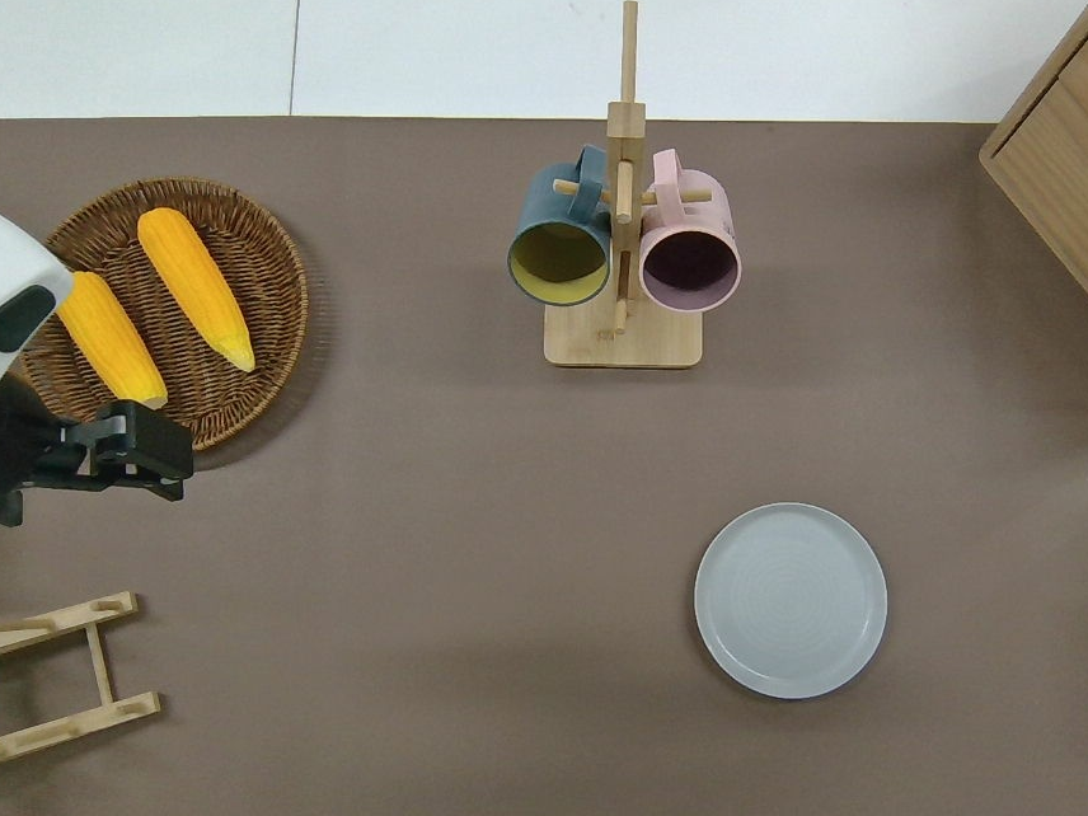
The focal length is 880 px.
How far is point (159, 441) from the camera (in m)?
0.453
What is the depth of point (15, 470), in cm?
39.7
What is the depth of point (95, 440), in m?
0.432
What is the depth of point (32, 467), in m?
0.405
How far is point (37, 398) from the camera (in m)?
0.410
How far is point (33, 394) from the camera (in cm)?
40.8
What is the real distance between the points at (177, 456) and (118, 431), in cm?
4.8
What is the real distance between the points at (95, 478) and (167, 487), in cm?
5.2
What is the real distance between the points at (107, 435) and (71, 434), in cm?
1.8
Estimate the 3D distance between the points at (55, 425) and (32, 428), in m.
0.018
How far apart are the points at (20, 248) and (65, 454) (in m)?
0.112
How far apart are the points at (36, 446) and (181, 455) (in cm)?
7.9
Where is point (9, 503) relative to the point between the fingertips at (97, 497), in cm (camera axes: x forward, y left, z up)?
-1.6, 4.0, -0.3
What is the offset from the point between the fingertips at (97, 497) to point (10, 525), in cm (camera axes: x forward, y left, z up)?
-1.6, 3.9, -1.5
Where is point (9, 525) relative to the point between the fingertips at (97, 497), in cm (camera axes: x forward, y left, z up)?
-1.7, 3.9, -1.5
